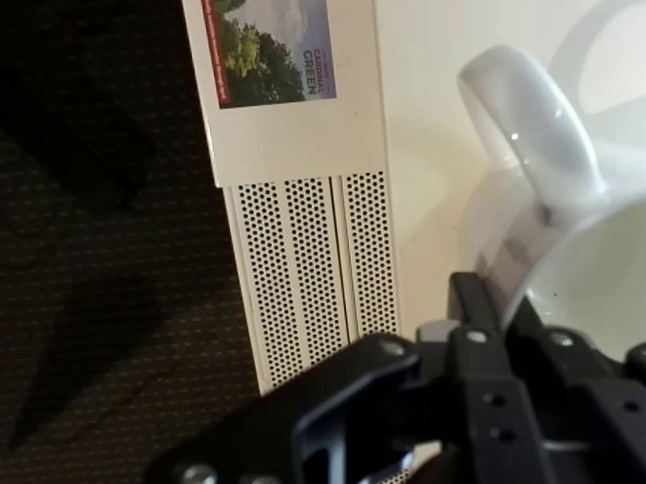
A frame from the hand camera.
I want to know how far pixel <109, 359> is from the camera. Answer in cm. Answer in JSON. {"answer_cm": 122.4}
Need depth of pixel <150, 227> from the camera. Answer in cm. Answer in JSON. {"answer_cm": 111.1}
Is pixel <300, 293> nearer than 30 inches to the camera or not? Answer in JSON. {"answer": true}
